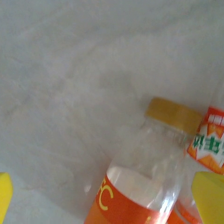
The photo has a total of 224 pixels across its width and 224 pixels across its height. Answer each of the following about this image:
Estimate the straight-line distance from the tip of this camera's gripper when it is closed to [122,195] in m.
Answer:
0.049

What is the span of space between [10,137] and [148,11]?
0.174 meters

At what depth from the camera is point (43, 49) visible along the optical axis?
0.535 ft

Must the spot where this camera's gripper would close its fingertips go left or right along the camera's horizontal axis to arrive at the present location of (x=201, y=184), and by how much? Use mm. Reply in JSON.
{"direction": "right", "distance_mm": 47}

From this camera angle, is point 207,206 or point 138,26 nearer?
point 207,206

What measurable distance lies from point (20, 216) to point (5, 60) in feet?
0.537

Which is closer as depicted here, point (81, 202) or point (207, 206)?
point (207, 206)

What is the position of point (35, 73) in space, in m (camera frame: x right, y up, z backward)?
(-0.072, 0.036, -0.167)

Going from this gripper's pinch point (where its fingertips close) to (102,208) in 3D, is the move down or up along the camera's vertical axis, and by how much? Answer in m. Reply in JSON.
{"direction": "down", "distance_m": 0.039}

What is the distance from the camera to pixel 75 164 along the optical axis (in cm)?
18.0

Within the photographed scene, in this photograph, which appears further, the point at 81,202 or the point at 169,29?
the point at 81,202

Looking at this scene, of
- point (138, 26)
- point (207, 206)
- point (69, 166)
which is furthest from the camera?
point (69, 166)

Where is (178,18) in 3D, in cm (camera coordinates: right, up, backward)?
(5.7, 7.9, -15.8)

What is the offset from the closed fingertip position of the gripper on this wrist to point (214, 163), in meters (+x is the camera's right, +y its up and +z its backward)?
(0.076, 0.000, -0.037)

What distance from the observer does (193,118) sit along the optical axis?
149 mm

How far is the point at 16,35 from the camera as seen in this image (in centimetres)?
16.1

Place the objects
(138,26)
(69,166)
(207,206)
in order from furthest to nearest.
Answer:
(69,166), (138,26), (207,206)

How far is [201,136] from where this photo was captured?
0.141 m

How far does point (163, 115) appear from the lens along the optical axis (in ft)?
0.509

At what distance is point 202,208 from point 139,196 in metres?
0.052

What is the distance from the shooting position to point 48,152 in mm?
179

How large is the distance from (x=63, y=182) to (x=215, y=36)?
0.195 m

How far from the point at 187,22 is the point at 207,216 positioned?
14.5 cm

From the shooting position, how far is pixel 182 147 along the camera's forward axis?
0.156 meters

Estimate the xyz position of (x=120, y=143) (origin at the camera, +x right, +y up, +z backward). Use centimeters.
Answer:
(0.8, -3.0, -17.6)

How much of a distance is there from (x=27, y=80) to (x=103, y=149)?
9.8cm

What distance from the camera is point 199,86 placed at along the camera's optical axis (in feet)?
0.548
